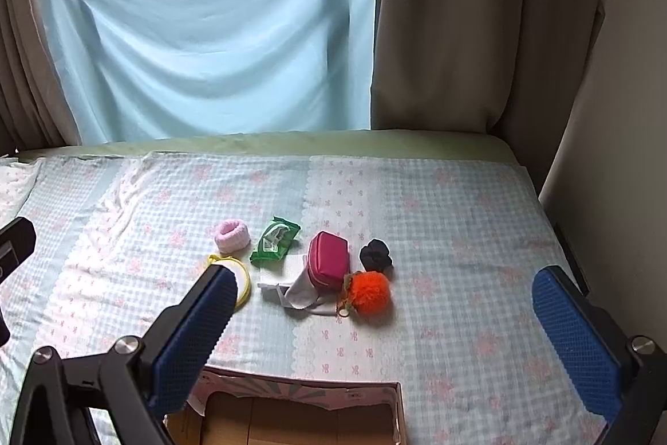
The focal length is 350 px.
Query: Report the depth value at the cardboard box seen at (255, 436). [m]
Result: 0.384
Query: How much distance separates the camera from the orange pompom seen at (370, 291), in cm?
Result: 54.4
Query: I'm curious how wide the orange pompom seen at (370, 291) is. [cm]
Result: 7.0
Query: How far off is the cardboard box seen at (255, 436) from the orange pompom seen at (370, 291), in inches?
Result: 11.9
